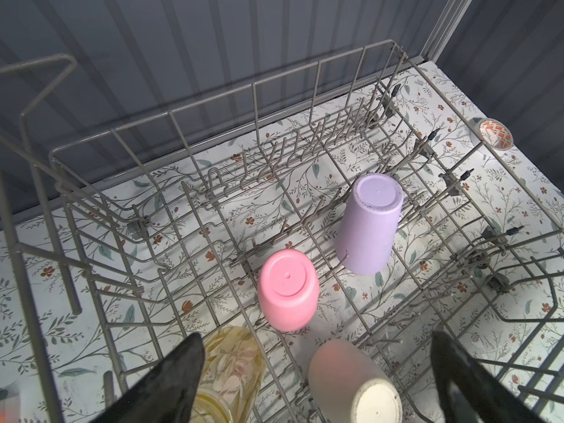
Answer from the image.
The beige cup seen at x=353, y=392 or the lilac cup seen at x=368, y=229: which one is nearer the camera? The beige cup
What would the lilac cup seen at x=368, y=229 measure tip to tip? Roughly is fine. Approximately 14 cm
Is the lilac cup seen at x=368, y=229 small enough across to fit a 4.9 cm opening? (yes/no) No
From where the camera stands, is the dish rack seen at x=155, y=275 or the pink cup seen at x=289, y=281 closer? The pink cup
